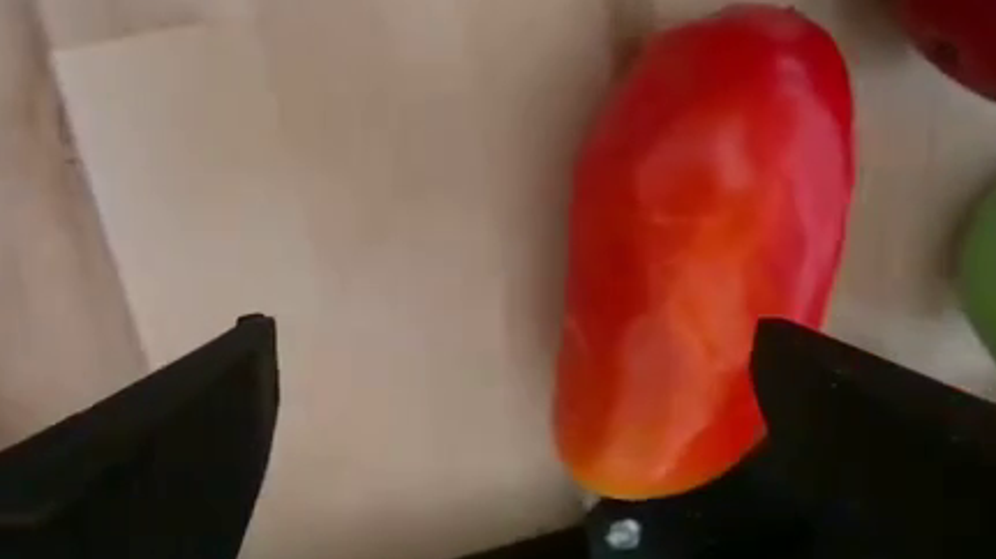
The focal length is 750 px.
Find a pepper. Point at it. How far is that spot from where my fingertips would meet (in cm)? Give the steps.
Where the fingertips would meet: pixel (527, 343), depth ≈ 10.9 cm
Pepper: pixel (705, 248), depth ≈ 15.1 cm
Ahead = object depth - fingertip depth = 15.1 - 10.9 = 4.2 cm
Right of the fingertips ≈ 4.0 cm
Down from the fingertips ≈ -1.2 cm
Total distance = √(ahead² + right² + down²) = √(4.2² + 4.0² + (-1.2)²) = 5.9 cm
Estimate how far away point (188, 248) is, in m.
0.181
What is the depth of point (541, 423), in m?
0.215
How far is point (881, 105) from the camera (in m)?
0.208
